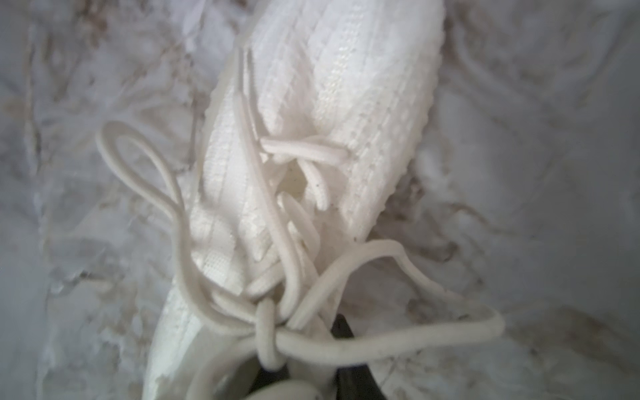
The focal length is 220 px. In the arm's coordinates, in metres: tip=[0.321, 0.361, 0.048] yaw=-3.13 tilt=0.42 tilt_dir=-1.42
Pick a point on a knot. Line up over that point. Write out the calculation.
Knot: pixel (272, 360)
Where the gripper would land: (320, 293)
Gap right in the image ≈ -0.008 m
Gap up in the image ≈ 0.016 m, ignoring height (the point only appears below the landing spot because of the viewpoint)
Image right, in the arm's axes = (cos(yaw), sin(yaw)) = (cos(-3.13), sin(-3.13)) = (-1.000, -0.012)
Image up, in the arm's axes = (-sin(yaw), cos(yaw)) = (0.012, -1.000)
Move = gap right · image right + gap up · image up = -0.008 · (-1.000, -0.012) + 0.016 · (0.012, -1.000) = (0.008, -0.016) m
Target = tip + move = (0.321, 0.361) + (0.008, -0.016) = (0.329, 0.345) m
Distance to move = √(0.008² + (-0.016)²) = 0.018 m
Lined up before the move (within 0.02 m)? 0.018 < 0.02, so yes
